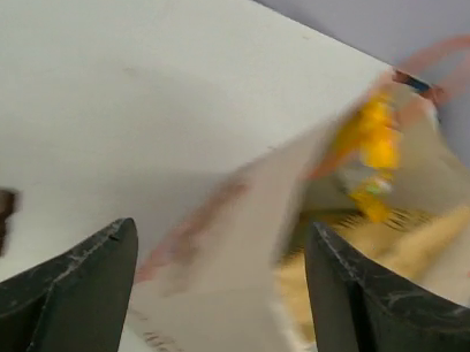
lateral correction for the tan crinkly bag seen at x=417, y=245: right
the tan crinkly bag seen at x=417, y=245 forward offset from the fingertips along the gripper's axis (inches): 3.8
